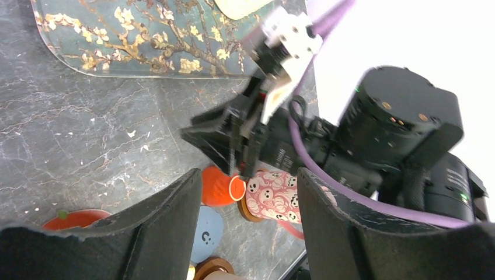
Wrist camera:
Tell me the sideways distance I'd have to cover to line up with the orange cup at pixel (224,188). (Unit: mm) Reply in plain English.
With respect to the gripper tips, the lateral displacement of the orange cup at pixel (224,188) is 37 mm left.
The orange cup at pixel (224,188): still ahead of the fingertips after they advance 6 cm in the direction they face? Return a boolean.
true
